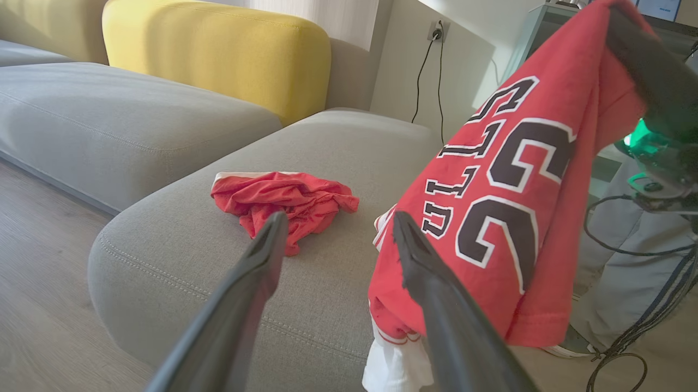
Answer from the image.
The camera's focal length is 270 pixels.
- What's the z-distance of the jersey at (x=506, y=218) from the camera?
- 136 millimeters
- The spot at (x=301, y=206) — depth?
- 379 millimeters
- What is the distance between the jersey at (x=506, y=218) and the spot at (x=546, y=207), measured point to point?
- 19 millimeters
